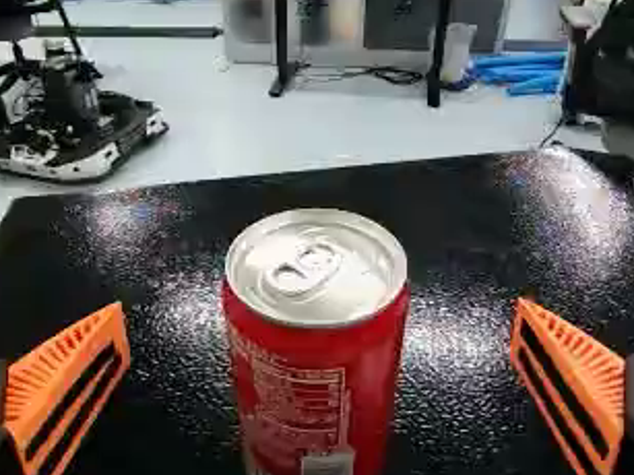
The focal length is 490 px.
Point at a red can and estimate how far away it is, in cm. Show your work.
Position in the image: (317, 296)
Edges: (232, 364), (397, 364)
Apparent span = 397 - 232 = 165 px
Physical span ≈ 5.0 cm
Depth = focal length × physical span / apparent span = 490 × 5.0 / 165 = 14.8 cm
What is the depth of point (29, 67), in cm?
262.4
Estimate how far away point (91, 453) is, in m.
0.208
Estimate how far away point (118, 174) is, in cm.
201.2
